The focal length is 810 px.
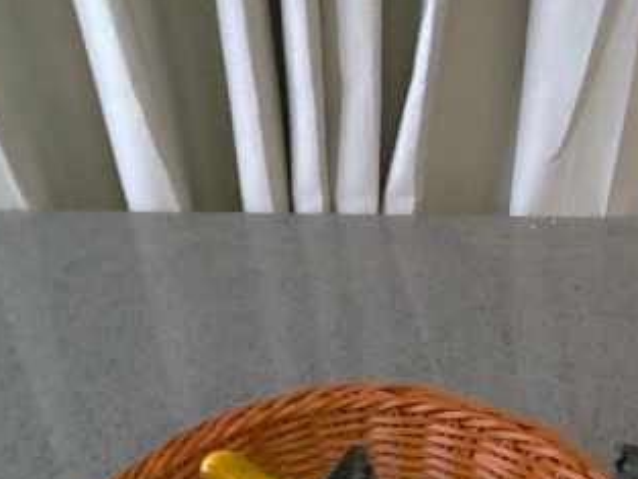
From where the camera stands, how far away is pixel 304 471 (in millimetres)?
361

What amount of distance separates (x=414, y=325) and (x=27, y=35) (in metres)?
0.382

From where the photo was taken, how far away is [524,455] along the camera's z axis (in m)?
0.326

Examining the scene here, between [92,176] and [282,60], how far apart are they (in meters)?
0.211

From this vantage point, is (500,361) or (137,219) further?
(137,219)

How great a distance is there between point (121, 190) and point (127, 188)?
28mm

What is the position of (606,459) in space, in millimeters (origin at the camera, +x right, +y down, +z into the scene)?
(147, 113, 396)

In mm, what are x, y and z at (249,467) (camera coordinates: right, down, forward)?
(-24, 82, 291)

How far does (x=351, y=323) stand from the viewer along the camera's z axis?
1.717ft

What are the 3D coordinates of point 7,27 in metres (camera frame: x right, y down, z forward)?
(-0.232, -0.159, 0.655)

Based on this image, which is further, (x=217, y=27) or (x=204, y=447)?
(x=217, y=27)

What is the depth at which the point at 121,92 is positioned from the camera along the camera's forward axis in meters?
0.632

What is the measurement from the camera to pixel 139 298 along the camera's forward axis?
570 mm

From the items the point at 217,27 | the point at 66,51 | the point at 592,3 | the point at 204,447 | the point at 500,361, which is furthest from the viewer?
the point at 66,51

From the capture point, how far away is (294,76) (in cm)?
59.5

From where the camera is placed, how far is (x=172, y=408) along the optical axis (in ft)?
1.529

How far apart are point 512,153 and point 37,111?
1.252ft

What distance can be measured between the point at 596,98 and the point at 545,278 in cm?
12.9

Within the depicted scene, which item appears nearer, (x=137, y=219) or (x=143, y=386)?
(x=143, y=386)

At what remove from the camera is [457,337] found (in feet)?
1.638

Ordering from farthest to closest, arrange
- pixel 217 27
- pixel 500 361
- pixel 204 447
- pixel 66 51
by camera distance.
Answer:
pixel 66 51
pixel 217 27
pixel 500 361
pixel 204 447

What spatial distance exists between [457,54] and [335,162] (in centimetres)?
12.6

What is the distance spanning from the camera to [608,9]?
19.80 inches
